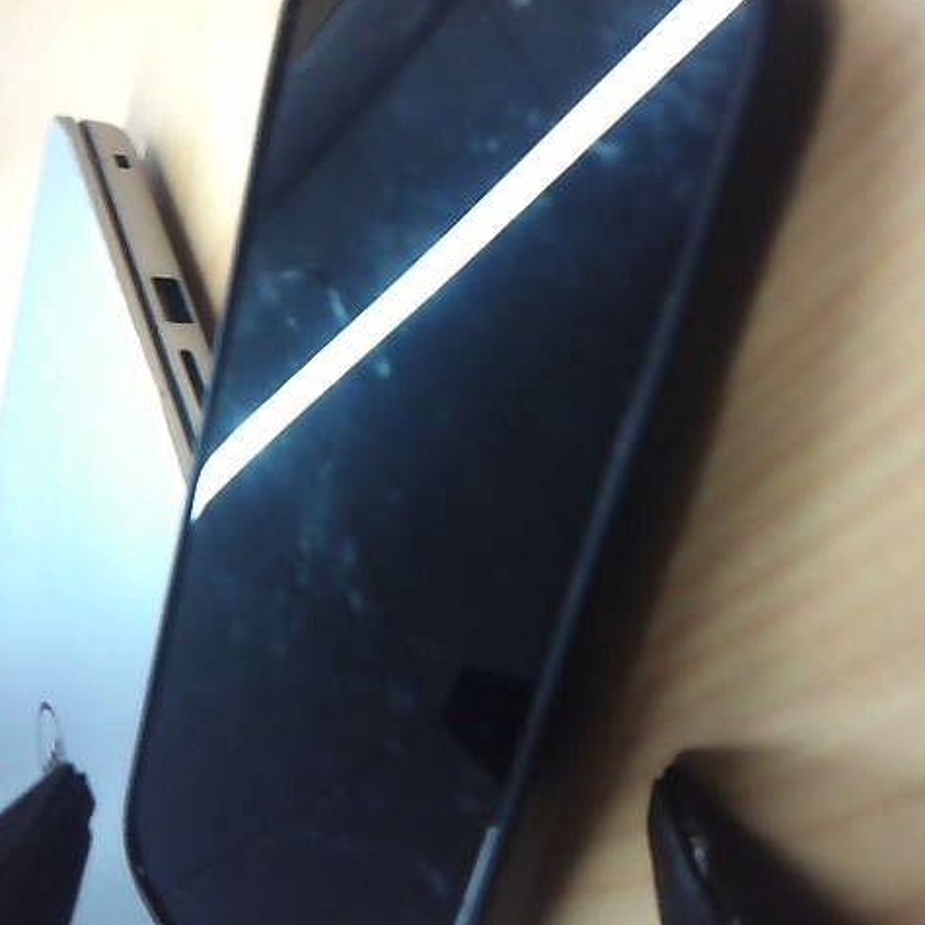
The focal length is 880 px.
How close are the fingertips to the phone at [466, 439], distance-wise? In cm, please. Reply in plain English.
The phone at [466, 439] lies roughly 4.1 cm from the fingertips.
